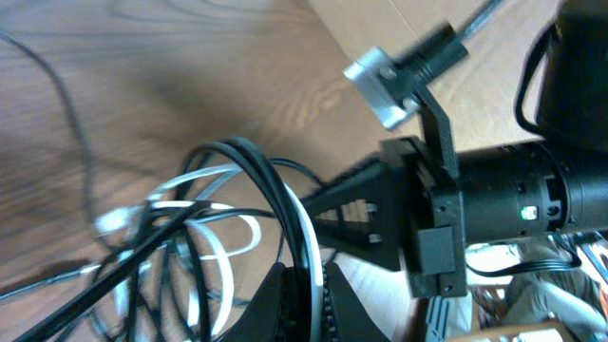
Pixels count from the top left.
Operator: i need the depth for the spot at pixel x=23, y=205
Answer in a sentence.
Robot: That's 24.8 centimetres.
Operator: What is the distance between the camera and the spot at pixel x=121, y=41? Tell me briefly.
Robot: About 37.7 centimetres from the camera.
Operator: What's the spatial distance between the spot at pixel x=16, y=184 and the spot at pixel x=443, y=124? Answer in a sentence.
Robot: The distance is about 32.3 centimetres.
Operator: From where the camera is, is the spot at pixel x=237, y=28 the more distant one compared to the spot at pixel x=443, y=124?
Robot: yep
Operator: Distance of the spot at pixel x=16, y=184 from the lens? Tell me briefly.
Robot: Estimated at 25.1 centimetres.
